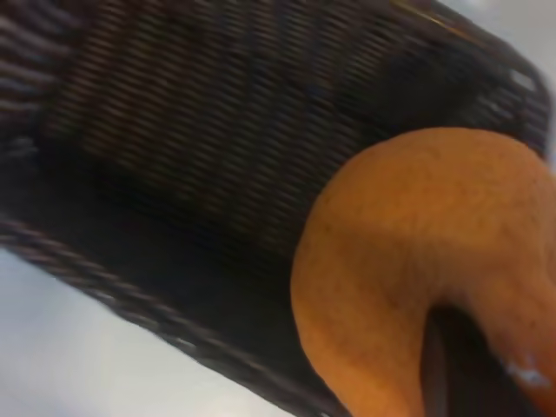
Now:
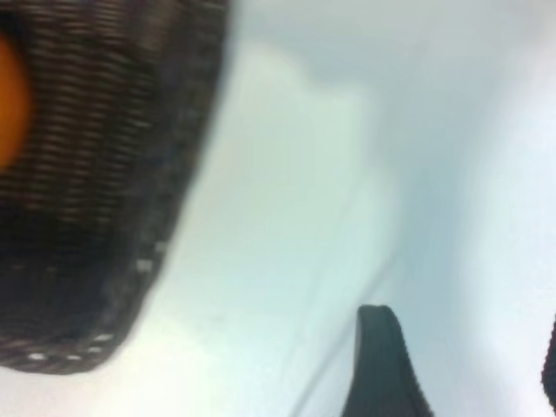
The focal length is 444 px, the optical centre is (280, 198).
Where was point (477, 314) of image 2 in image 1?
out of view
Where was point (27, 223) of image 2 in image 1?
[265, 265]
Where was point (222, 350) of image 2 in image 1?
out of view
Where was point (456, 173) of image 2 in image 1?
out of view
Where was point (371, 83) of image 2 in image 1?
out of view
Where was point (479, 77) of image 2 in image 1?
out of view
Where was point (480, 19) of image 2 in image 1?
out of view
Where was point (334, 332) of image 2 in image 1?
out of view
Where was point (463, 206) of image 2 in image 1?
out of view
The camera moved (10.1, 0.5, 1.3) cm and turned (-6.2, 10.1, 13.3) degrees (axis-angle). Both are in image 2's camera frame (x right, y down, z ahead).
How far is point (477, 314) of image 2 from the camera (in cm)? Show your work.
Match in image 1: out of view, so can't triangulate
Depth by eye ~ 36.0 cm
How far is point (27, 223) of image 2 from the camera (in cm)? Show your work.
Match in image 1: (265, 265)
Lens distortion: small
Without the rotation = (265, 265) rotated by (6.2, -10.1, -13.3) degrees = (197, 228)
Parallax in x = 197 - 27 = 170 px
Pixels from centre = 197 - 280 = -83 px
Depth = (focal length * move right - pixels from centre * move ahead) / parallax = (444 * 10.1 - (-83) * 1.3) / 170 = (4484.4 - (-107.9)) / 170 = 4592.3 / 170 = 27.0 cm
